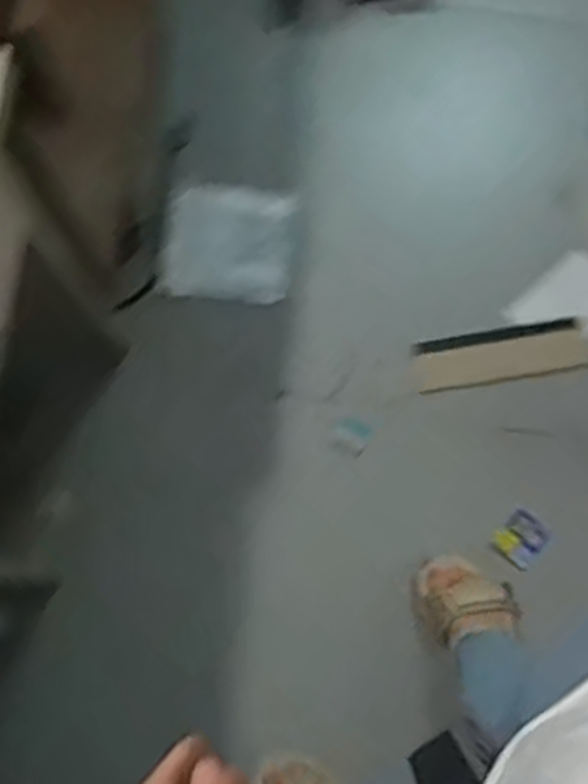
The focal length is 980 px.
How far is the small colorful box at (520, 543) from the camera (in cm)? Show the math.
Edge pixels: (538, 519), (504, 558)
True size: about 6.7 cm
Apparent size = sqrt((538 - 504)^2 + (558 - 519)^2) = 52 px
Distance = focal length * true size / apparent size = 980 * 6.7 / 52 = 126.3 cm
